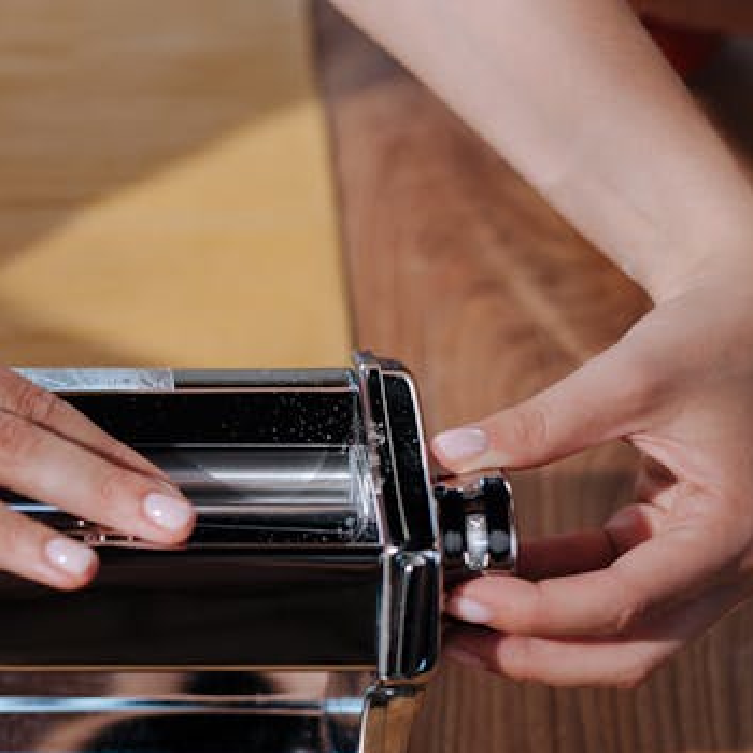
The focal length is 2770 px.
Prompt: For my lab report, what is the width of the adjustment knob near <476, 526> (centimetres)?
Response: 2.5 cm

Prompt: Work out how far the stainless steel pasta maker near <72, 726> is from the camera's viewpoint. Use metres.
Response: 0.813 m

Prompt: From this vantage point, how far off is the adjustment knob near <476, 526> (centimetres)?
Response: 73.5 cm

